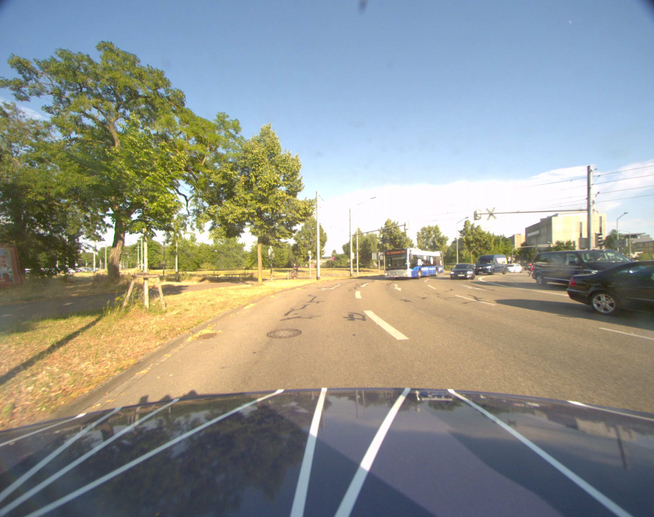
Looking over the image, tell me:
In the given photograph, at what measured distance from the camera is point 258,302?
10.7 meters

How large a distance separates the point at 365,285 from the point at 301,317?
42.3 feet

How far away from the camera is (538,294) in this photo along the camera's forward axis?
12.3 metres

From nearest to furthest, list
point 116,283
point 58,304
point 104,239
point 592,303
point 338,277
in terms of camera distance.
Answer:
1. point 592,303
2. point 58,304
3. point 116,283
4. point 104,239
5. point 338,277

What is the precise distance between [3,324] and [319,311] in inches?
356

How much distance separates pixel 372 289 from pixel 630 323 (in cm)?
1129

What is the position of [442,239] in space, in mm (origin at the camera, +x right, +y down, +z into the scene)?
(20572, -3271, 44389)

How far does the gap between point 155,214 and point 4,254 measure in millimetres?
10841

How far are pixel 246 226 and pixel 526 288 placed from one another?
58.5 feet

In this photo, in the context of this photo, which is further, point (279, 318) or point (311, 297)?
point (311, 297)

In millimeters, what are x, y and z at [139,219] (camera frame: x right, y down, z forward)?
(-5340, -1097, 6995)

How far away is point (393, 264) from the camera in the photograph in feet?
83.6

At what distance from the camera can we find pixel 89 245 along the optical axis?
20.4 meters

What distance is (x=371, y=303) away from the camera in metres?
10.3

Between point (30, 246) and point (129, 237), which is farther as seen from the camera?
point (30, 246)

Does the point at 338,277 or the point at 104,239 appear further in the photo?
the point at 338,277

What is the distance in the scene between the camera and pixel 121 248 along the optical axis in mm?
17223

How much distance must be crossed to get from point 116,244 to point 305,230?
81.2 ft

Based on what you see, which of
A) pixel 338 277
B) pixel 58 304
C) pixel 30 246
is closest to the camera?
pixel 58 304

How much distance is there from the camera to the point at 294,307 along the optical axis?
31.2 ft

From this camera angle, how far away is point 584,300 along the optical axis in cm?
682

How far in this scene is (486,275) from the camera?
3056 cm

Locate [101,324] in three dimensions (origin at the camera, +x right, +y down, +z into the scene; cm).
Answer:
(-531, 154, 569)
